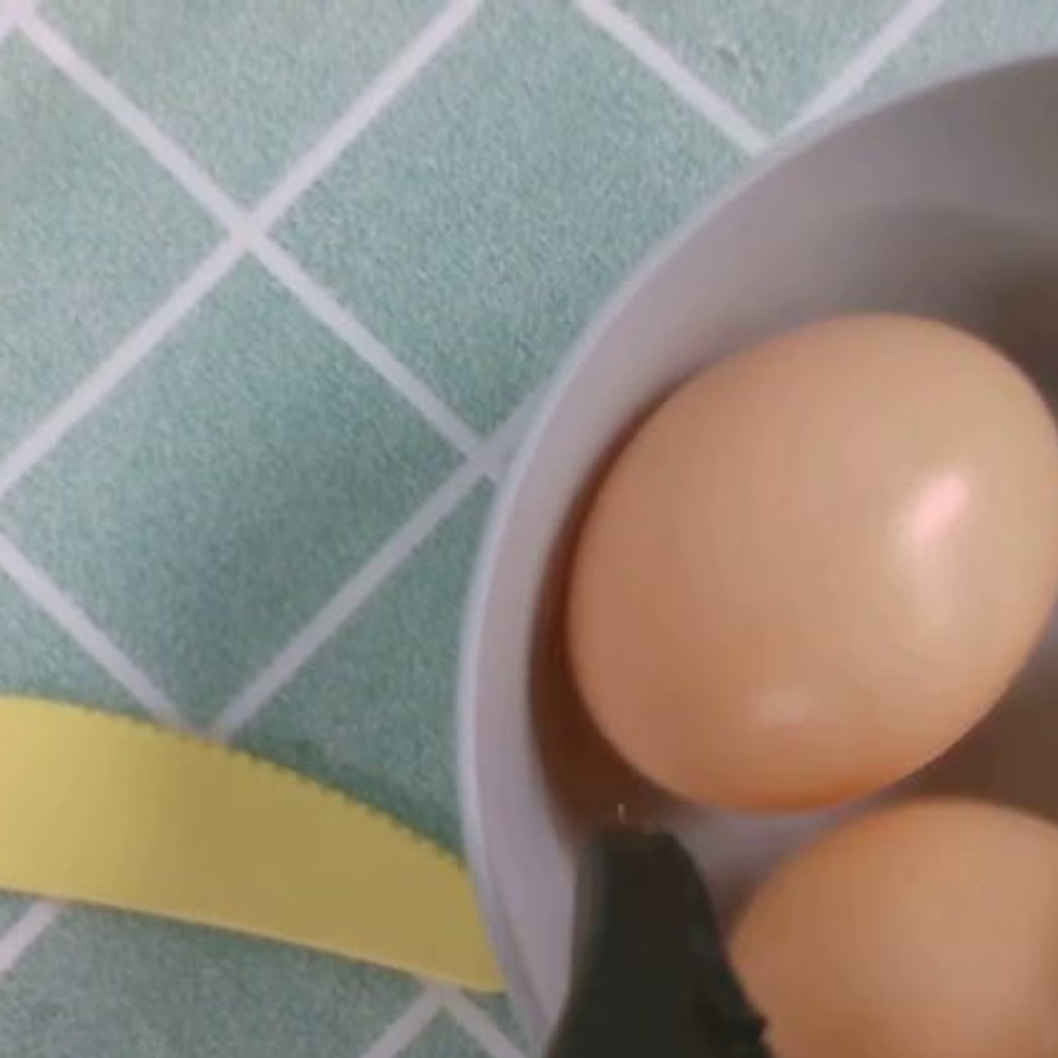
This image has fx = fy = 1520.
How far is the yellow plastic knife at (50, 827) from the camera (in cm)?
18.3
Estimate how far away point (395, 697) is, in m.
0.185
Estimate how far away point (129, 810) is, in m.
0.181
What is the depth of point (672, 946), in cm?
9.2
